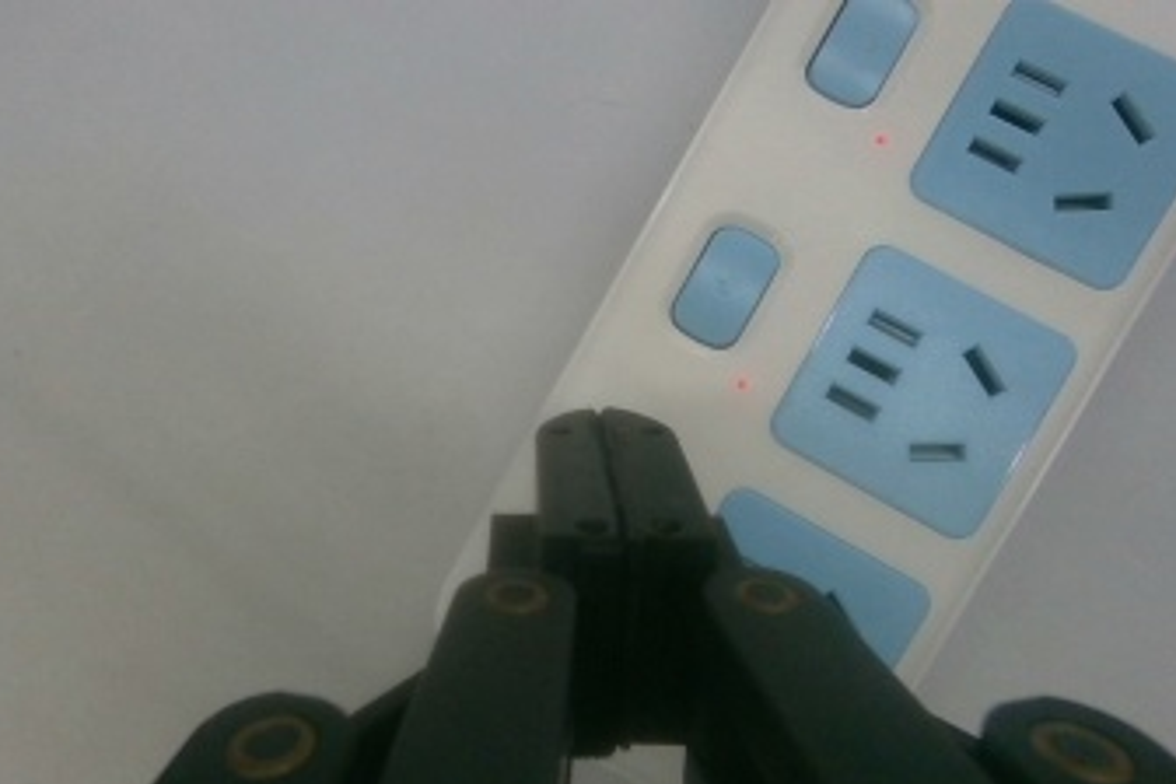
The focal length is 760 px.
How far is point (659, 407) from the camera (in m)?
0.119
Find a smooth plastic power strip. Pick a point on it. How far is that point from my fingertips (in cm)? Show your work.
Where the fingertips would meet: pixel (590, 464), depth ≈ 11.2 cm
Smooth plastic power strip: pixel (911, 316), depth ≈ 11.4 cm
Forward = object depth − fingertip depth = 11.4 − 11.2 = 0.2 cm
Right of the fingertips ≈ 4.9 cm
Down from the fingertips ≈ -2.2 cm
Straight-line distance = √(forward² + right² + down²) = √(0.2² + 4.9² + (-2.2)²) = 5.4 cm
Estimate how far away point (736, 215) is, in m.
0.118
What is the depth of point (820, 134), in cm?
11.7
